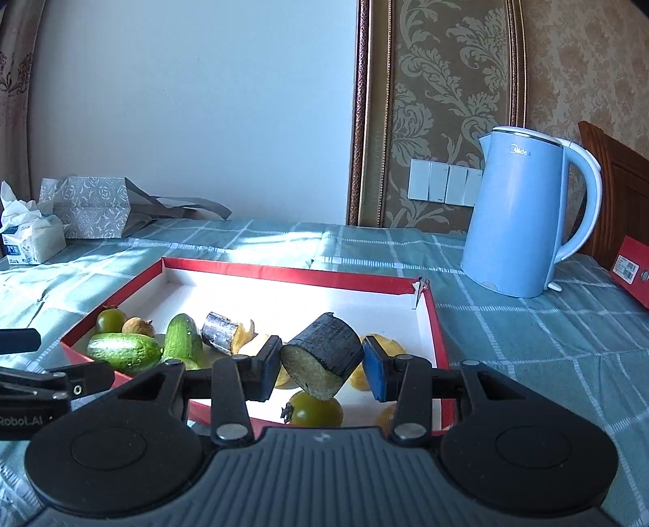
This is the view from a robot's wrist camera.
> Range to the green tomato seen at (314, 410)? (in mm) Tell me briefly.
Looking through the camera, the green tomato seen at (314, 410) is about 169mm away.
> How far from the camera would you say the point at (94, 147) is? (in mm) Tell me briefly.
The camera is separated from the point at (94, 147) by 711mm.
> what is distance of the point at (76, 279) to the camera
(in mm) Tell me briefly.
From the lens, the point at (76, 279) is about 347mm away.
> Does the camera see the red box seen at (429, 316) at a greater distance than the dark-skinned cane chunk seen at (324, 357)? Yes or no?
Yes
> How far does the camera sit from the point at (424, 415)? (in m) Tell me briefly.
The depth of the point at (424, 415) is 0.062m.
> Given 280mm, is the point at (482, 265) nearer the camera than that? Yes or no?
No
